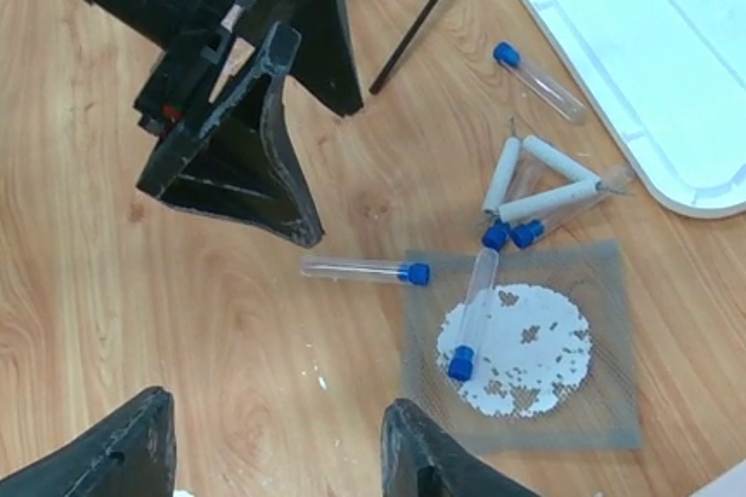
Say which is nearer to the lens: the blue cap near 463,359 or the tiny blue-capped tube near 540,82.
blue cap
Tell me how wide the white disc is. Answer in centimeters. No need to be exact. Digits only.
6
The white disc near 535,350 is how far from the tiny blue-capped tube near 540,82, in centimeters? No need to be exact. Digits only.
20
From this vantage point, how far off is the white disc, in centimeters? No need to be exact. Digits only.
41
